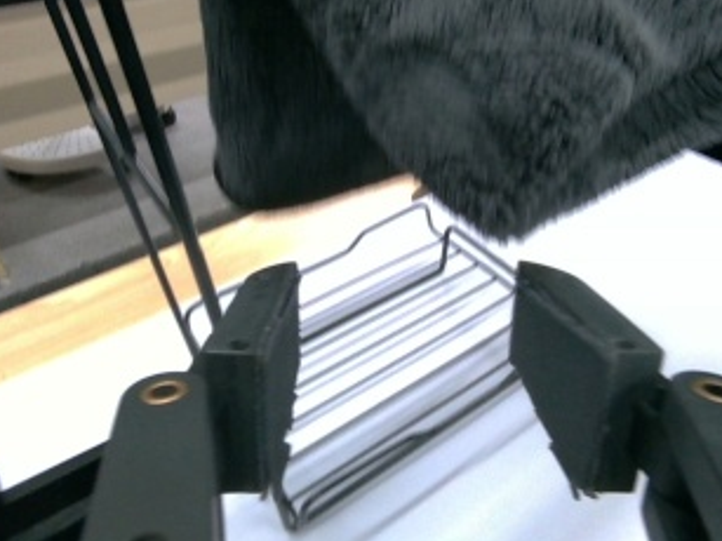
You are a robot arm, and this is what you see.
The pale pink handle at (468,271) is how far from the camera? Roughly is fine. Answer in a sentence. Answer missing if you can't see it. missing
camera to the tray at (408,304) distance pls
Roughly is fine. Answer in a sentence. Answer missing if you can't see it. I'd say 0.38 m.
